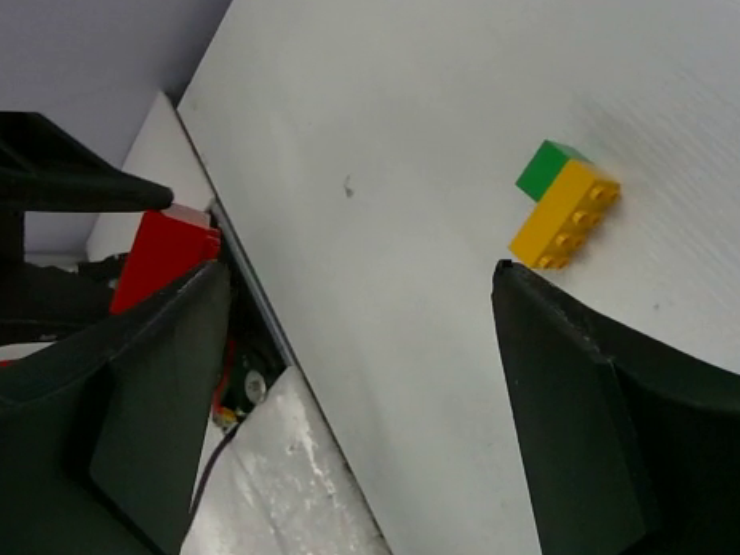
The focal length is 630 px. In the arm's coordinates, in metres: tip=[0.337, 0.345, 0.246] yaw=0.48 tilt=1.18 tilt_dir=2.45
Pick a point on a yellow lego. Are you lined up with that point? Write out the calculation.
Yellow lego: pixel (579, 195)
Going straight down, the gripper lands at: (690, 282)
Offset right in the image ≈ -0.043 m
Offset up in the image ≈ 0.046 m
Image right, in the arm's axes = (cos(yaw), sin(yaw)) = (cos(0.48), sin(0.48)) = (0.887, 0.462)
Image up, in the arm's axes = (-sin(yaw), cos(yaw)) = (-0.462, 0.887)
Move = offset right × image right + offset up × image up = -0.043 × (0.887, 0.462) + 0.046 × (-0.462, 0.887) = (-0.059, 0.021) m
Target = tip + move = (0.337, 0.345) + (-0.059, 0.021) = (0.278, 0.366) m
Distance to move = √((-0.059)² + 0.021²) = 0.063 m
Lined up (within 0.02 m)? 0.063 ≥ 0.02, so no
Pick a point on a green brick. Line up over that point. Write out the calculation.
Green brick: pixel (550, 159)
Going straight down, the gripper lands at: (690, 282)
Offset right in the image ≈ -0.058 m
Offset up in the image ≈ 0.068 m
Image right, in the arm's axes = (cos(yaw), sin(yaw)) = (cos(0.48), sin(0.48)) = (0.887, 0.462)
Image up, in the arm's axes = (-sin(yaw), cos(yaw)) = (-0.462, 0.887)
Move = offset right × image right + offset up × image up = -0.058 × (0.887, 0.462) + 0.068 × (-0.462, 0.887) = (-0.083, 0.034) m
Target = tip + move = (0.337, 0.345) + (-0.083, 0.034) = (0.254, 0.379) m
Distance to move = √((-0.083)² + 0.034²) = 0.090 m
Lined up to begin with (within 0.02 m)? 0.090 ≥ 0.02, so no
